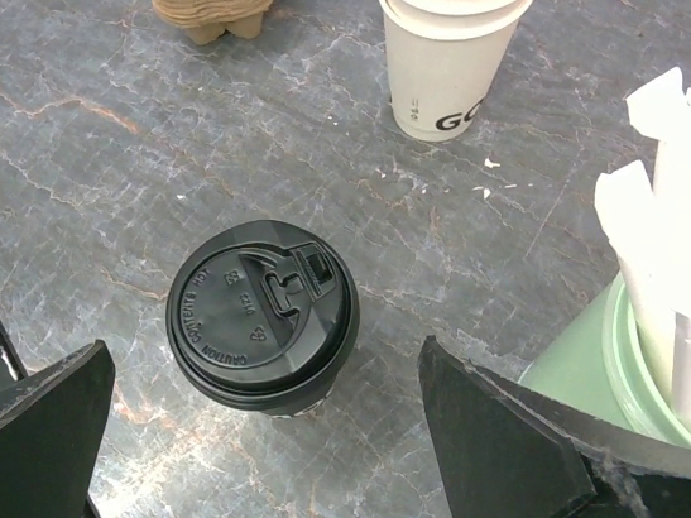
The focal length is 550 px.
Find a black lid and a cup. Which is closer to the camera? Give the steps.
Black lid: at (259, 315), depth: about 24.3 cm
Cup: at (449, 25), depth: about 29.8 cm
Comparison: 24.3 < 29.8
Answer: black lid
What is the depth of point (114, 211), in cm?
42.1
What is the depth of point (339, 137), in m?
0.417
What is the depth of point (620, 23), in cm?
42.0
